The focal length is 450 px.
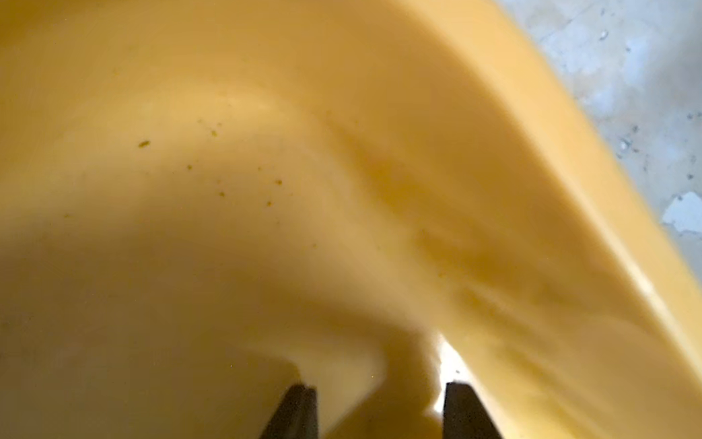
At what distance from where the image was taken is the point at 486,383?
107 millimetres

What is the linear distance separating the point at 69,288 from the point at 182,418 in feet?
0.11

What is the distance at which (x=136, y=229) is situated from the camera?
0.311ft

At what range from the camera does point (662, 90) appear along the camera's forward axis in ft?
0.33

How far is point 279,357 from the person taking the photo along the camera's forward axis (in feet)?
0.33

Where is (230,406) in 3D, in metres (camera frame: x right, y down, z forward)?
(-0.024, 0.035, 0.101)

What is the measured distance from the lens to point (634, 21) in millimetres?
98

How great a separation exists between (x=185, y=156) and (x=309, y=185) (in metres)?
0.03

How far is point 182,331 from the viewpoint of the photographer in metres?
0.10

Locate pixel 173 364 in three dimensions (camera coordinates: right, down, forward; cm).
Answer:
(-3.5, 2.6, 9.9)

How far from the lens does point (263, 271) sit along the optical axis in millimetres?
98

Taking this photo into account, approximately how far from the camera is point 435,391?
0.345 feet

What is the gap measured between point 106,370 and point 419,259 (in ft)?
0.21

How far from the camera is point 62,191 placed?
0.09 metres

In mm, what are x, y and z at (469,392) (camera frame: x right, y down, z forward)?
(24, 31, 92)

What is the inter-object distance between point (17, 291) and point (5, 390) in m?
0.02

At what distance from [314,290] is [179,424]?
35 millimetres
